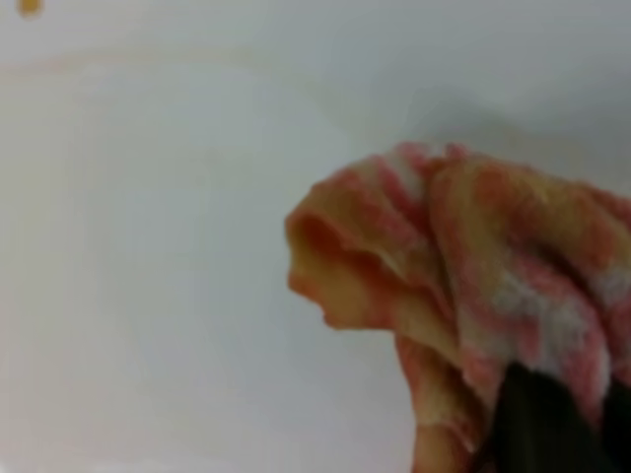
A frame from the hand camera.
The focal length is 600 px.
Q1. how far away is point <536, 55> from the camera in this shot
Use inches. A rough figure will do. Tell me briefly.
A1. Point <536, 55> appears at a camera distance of 5 inches.

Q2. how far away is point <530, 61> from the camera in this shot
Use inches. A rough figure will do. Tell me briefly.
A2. Point <530, 61> appears at a camera distance of 5 inches.

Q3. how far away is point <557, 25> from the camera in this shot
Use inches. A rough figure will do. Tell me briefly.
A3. Point <557, 25> appears at a camera distance of 5 inches.

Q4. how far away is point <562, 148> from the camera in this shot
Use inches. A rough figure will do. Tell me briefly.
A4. Point <562, 148> appears at a camera distance of 5 inches.

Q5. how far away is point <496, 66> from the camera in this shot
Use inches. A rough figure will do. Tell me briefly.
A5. Point <496, 66> appears at a camera distance of 5 inches.

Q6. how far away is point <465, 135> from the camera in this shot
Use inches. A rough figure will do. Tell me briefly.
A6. Point <465, 135> appears at a camera distance of 6 inches.

